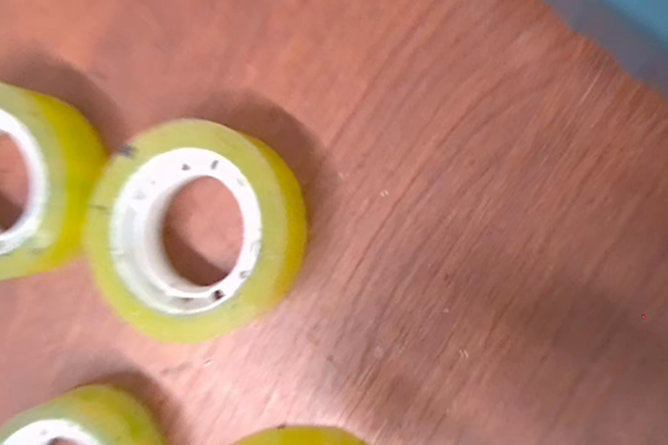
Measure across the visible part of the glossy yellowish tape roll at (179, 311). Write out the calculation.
Actual size ≈ 4.6 cm
Edge pixels: (149, 130), (240, 325)
Size in pixels = √((240 - 149)² + (325 - 130)²) = 215 px
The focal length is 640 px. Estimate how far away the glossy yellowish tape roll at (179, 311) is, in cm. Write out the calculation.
Distance from the camera = focal length · actual size / size in pixels = 640 · 4.6 / 215 = 13.7 cm
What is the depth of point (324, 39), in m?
0.155
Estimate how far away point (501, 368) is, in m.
0.152
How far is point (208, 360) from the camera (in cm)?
16.1
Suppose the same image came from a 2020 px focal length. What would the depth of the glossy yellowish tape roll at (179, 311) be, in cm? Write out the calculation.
Distance from the camera = focal length · actual size / size in pixels = 2020 · 4.6 / 215 = 43.2 cm
